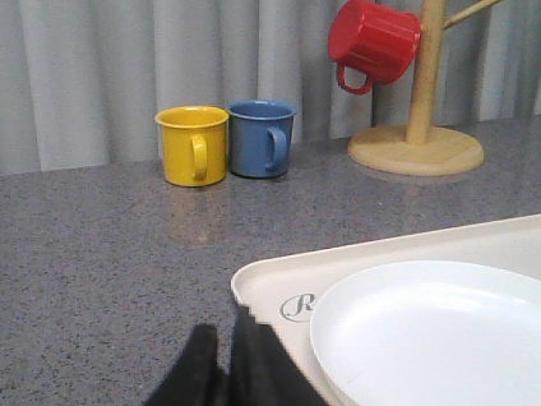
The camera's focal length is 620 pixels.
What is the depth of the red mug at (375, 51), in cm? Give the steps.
Real span ≈ 8.9 cm
Opposite edges: (329, 37), (411, 62)
Apparent span = √((411 - 329)² + (62 - 37)²) = 86 px
Distance from the camera = focal length · real span / apparent span = 620 · 8.9 / 86 = 64.2 cm
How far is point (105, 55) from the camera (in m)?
0.672
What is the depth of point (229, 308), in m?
0.435
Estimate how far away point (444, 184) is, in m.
0.638
